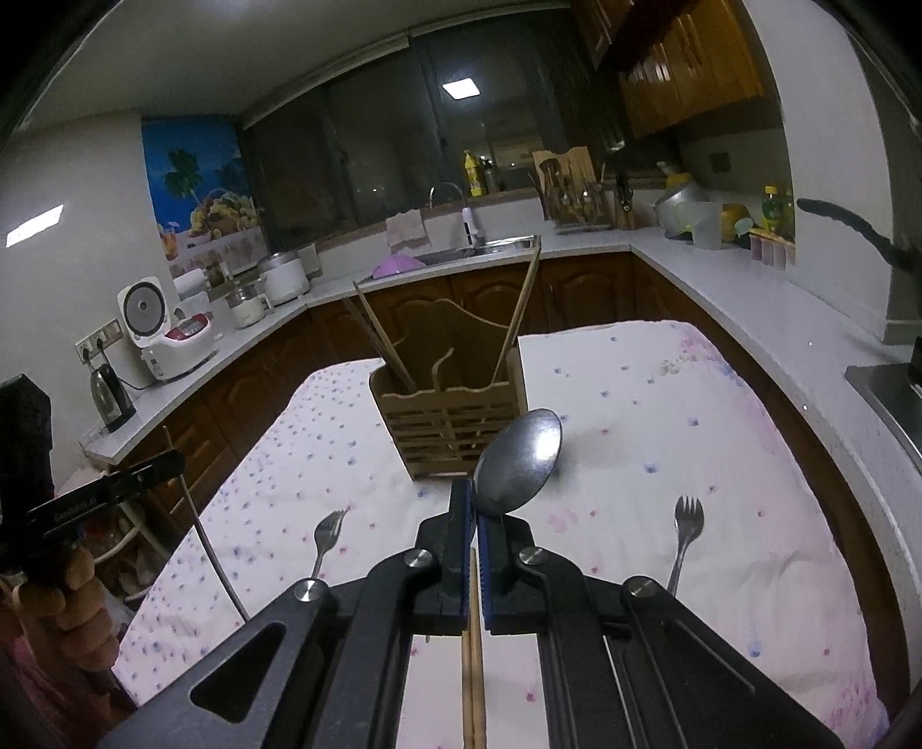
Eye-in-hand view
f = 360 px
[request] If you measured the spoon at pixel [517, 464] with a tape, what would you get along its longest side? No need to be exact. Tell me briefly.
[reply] 4 cm.
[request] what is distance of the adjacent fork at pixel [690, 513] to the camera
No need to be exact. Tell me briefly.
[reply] That's 27 cm.
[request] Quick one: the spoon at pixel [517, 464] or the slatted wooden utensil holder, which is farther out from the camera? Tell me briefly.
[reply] The slatted wooden utensil holder lies farther out.
